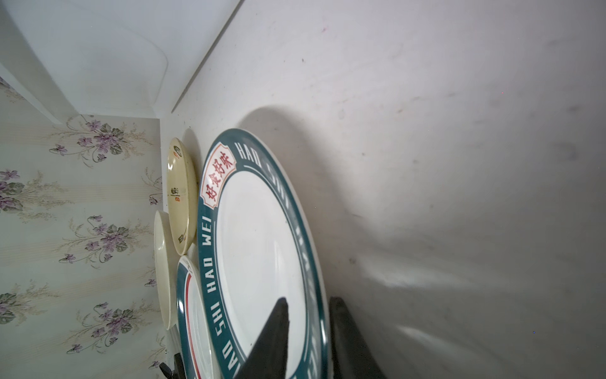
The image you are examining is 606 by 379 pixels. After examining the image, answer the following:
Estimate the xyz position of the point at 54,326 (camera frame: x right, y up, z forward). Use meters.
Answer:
(-0.582, -0.299, 0.494)

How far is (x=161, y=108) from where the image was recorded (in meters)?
0.340

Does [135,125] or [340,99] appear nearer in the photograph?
[340,99]

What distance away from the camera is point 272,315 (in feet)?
0.270

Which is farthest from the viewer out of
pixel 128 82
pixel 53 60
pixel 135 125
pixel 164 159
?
pixel 135 125

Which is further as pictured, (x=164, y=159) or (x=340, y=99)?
(x=164, y=159)

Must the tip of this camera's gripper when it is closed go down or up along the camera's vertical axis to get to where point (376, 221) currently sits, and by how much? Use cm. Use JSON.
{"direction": "up", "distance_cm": 3.9}

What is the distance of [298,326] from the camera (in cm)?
10.9

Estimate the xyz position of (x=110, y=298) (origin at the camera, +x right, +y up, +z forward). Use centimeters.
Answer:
(-50.6, -26.7, 55.3)

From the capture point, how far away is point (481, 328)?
5.8 centimetres

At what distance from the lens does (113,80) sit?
9.02 inches

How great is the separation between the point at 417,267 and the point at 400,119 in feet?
0.151

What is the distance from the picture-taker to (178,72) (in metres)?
0.230

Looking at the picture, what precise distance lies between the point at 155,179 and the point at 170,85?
0.428 meters

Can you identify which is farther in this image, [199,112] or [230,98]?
[199,112]

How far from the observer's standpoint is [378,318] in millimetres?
83

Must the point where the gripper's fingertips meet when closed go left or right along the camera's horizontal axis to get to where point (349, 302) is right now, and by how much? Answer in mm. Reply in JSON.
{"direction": "right", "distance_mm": 19}

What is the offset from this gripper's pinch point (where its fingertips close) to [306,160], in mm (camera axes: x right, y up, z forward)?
(0, 64, 12)

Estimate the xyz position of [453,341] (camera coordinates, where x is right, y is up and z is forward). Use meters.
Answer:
(0.044, -0.043, 0.064)

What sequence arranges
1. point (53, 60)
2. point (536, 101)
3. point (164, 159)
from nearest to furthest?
point (536, 101) < point (53, 60) < point (164, 159)

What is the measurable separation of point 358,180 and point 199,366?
0.347 metres

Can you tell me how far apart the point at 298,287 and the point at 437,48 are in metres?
0.105

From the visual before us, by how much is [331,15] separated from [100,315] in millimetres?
792

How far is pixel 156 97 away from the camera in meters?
0.288

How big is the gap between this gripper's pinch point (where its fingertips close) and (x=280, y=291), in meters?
0.032

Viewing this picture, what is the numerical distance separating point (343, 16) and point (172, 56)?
186 millimetres

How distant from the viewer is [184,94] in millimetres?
307
